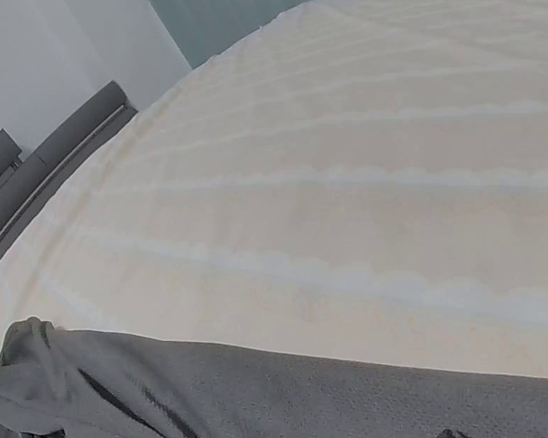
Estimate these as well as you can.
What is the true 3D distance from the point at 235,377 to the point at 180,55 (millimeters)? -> The real-world distance between the point at 235,377 and the point at 180,55 is approximately 2681mm.
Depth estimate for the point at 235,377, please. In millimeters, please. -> The camera sees the point at 235,377 at a depth of 158mm.
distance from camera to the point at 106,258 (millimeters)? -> The z-distance from the camera to the point at 106,258 is 393mm.
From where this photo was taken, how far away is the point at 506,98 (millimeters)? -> The distance from the camera to the point at 506,98 is 219mm.
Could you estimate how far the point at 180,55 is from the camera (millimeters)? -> From the lens, the point at 180,55 is about 2499mm away.
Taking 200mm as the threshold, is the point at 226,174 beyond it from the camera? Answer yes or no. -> yes
